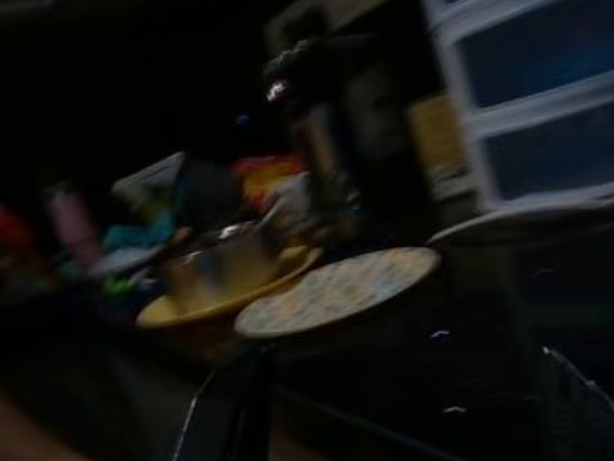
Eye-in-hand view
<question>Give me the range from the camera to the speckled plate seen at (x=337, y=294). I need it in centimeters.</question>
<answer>50.9</answer>
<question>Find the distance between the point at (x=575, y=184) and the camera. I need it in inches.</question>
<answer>22.3</answer>
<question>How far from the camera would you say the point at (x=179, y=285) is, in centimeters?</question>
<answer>65.0</answer>
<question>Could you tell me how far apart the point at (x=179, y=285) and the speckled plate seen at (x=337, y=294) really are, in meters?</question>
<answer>0.212</answer>
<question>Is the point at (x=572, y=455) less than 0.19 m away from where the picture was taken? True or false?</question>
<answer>True</answer>
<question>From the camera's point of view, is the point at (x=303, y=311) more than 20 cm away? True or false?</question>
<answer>True</answer>
